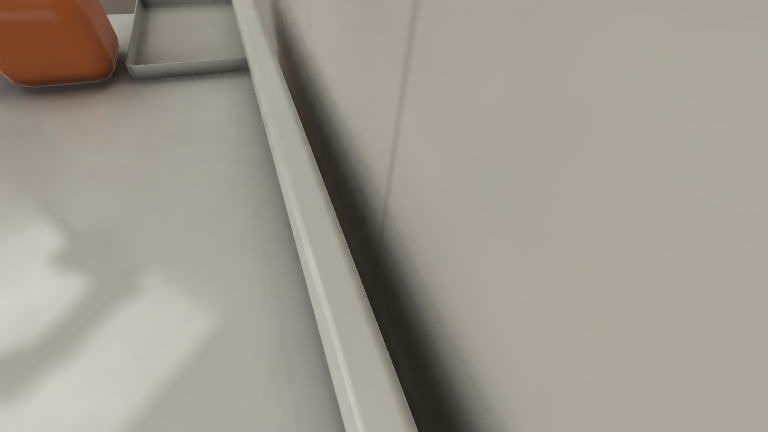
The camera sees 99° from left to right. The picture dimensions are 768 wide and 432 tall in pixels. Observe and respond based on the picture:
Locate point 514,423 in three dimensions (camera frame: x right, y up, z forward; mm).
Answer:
(51, -82, 130)

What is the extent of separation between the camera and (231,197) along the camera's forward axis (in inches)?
11.28

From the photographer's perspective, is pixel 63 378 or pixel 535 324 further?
pixel 63 378

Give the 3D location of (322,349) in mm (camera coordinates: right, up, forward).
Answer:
(-40, -86, 213)

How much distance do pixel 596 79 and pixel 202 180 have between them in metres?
0.307

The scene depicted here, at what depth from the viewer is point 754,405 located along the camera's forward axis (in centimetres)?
5.6

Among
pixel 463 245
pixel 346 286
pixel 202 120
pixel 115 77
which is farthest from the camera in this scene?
pixel 115 77

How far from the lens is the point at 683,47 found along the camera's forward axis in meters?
0.054

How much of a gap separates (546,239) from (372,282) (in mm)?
230

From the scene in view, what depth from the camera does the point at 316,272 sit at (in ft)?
0.633

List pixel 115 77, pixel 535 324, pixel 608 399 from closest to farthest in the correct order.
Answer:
pixel 608 399 → pixel 535 324 → pixel 115 77

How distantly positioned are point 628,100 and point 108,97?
1.539 ft

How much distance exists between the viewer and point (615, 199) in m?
0.071

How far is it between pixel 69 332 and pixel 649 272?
0.958 ft

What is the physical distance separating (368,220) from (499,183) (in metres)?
0.173

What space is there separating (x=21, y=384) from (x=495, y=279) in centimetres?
26.3

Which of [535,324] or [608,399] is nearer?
[608,399]

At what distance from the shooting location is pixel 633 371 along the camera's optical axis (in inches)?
3.00

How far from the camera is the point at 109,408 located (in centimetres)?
18.3

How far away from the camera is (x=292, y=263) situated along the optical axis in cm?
25.1

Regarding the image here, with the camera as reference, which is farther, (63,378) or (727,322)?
(63,378)

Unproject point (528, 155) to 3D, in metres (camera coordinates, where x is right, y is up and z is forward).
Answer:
(0.040, 0.017, 0.091)

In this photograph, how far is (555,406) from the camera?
105 millimetres
